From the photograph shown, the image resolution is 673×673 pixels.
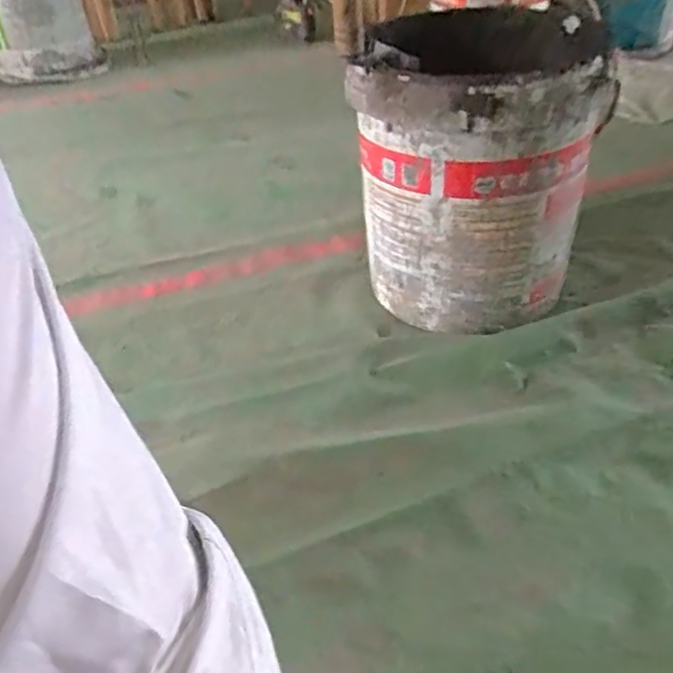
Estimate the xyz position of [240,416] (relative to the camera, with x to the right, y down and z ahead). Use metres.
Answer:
(-0.113, 0.094, 0.779)

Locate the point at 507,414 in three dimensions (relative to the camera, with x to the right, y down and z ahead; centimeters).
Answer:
(19.5, 8.8, 75.1)

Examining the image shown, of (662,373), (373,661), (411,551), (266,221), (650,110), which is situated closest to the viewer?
(373,661)

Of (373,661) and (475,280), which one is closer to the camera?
(373,661)

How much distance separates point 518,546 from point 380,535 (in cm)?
13.2

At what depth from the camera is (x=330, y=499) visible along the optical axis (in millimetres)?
678

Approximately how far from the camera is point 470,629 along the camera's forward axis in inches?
22.47

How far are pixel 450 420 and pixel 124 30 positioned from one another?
2.027 metres

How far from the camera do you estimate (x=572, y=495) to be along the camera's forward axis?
66.1 cm

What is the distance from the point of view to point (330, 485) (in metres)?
0.693

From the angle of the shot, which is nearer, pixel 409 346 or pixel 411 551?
pixel 411 551

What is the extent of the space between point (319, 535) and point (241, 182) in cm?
86.8

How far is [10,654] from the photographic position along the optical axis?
161 mm

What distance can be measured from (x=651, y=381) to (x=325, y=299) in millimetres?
451

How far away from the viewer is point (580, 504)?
25.76 inches

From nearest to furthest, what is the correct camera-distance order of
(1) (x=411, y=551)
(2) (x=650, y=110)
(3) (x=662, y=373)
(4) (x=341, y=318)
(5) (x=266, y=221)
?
(1) (x=411, y=551), (3) (x=662, y=373), (4) (x=341, y=318), (5) (x=266, y=221), (2) (x=650, y=110)

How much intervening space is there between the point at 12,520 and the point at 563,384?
2.414 feet

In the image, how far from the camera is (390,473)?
0.698 m

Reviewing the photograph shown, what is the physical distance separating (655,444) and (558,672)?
0.288 meters

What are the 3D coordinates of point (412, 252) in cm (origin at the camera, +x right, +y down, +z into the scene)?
(9.6, -10.7, 83.8)

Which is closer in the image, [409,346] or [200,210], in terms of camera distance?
[409,346]

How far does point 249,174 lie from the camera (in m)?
1.334

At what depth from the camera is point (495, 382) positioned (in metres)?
0.807
